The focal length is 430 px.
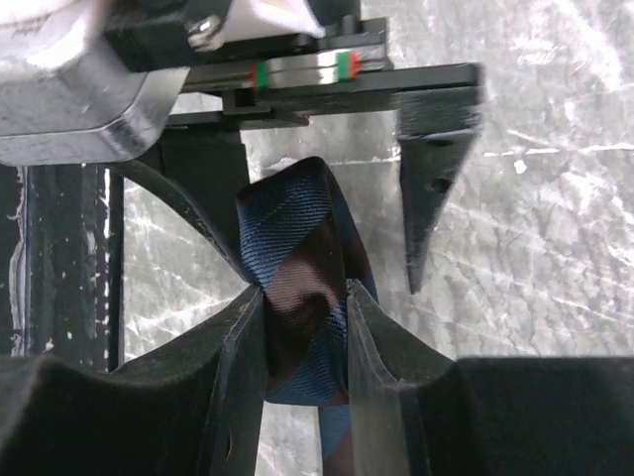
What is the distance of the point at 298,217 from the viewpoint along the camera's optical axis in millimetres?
141

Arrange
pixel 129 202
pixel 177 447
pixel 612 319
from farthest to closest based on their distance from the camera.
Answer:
pixel 129 202 > pixel 612 319 > pixel 177 447

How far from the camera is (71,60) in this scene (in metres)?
0.066

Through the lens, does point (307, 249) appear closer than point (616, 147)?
Yes

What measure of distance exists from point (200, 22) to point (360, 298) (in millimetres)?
79

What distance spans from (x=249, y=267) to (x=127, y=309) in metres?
0.189

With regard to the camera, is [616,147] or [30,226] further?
[30,226]

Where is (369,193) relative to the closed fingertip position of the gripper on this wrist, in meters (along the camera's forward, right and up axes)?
(0.115, 0.036, 0.045)

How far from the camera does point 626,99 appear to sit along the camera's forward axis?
0.242 m

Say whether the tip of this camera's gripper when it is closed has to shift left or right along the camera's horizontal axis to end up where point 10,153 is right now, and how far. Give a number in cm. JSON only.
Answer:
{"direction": "left", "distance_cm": 6.0}

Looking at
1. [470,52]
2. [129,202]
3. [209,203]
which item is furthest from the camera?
[129,202]

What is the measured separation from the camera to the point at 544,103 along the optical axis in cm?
24.9

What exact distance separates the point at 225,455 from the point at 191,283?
0.214m

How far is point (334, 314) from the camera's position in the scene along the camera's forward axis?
128 millimetres

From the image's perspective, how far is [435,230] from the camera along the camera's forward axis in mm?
257

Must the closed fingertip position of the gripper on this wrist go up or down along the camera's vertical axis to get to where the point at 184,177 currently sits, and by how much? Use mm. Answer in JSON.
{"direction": "up", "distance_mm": 42}

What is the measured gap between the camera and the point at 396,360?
0.079 meters

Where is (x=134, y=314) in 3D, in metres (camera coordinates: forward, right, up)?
(0.288, -0.122, -0.051)

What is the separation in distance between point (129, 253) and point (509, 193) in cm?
24.6

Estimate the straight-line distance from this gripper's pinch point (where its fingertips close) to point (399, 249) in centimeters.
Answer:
12.3

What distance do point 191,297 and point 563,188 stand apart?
237 millimetres

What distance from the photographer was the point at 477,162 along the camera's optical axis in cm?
25.5

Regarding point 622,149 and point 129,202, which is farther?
point 129,202

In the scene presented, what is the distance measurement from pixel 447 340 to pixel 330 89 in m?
0.184

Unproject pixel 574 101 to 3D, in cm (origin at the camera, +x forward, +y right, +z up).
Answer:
(24.7, 15.0, 8.0)

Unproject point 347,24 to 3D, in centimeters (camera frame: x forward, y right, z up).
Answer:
(12.0, 0.9, 6.0)

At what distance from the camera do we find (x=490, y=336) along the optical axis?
9.78 inches
